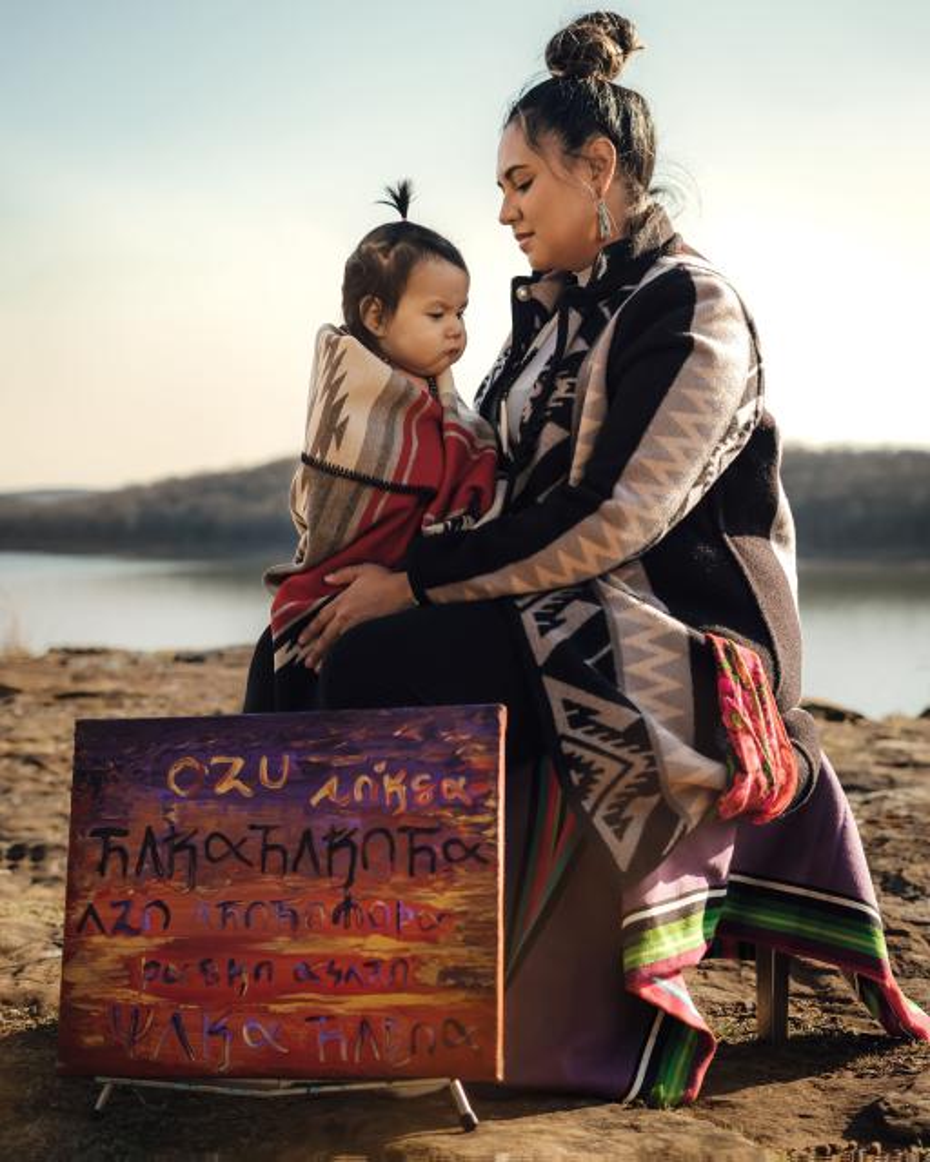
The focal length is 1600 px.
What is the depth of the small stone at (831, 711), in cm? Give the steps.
Edges: (803, 702), (866, 720)
Actual size ≈ 32.2 cm
Size in the image = √((866 - 803)² + (720 - 702)²) = 66 px
Distance from the camera = focal length × actual size / size in the image = 1600 × 32.2 / 66 = 780.6 cm
